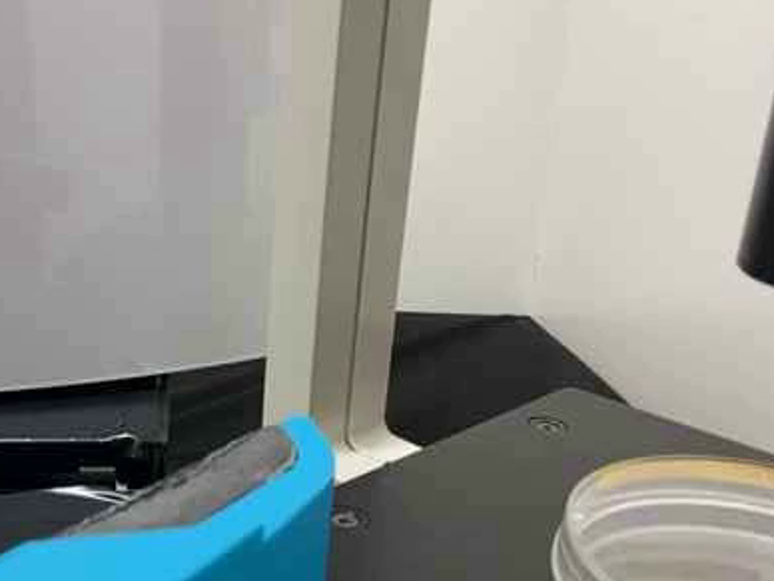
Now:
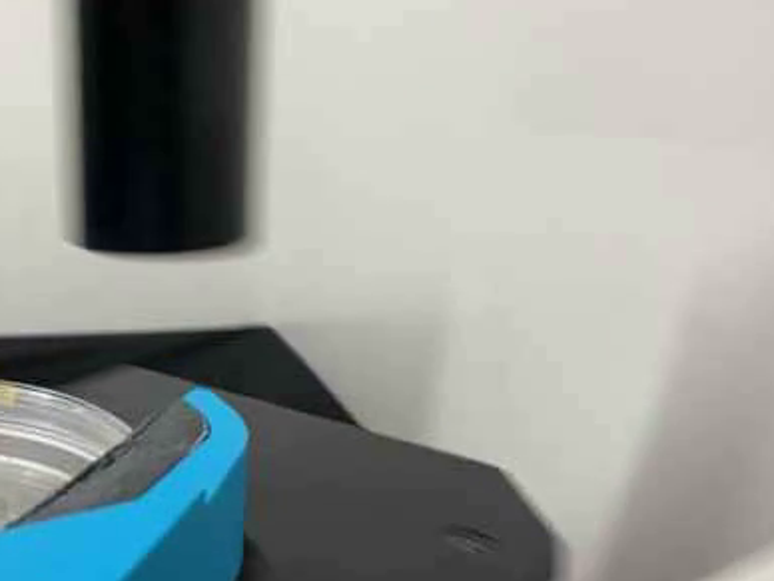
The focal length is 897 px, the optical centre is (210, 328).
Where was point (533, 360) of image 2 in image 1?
out of view
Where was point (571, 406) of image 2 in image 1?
out of view
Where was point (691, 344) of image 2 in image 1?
out of view
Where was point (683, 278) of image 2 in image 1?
out of view
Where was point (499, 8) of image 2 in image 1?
out of view
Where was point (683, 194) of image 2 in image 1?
out of view
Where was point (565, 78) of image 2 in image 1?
out of view
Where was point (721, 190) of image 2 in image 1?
out of view
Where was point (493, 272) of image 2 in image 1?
out of view
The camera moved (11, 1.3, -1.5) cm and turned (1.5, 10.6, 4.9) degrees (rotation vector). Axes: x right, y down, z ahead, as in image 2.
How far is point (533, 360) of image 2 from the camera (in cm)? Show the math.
Match in image 1: out of view, so can't triangulate
Depth ≈ 60.1 cm
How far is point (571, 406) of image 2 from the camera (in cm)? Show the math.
Match in image 1: out of view, so can't triangulate
Depth ≈ 58.0 cm
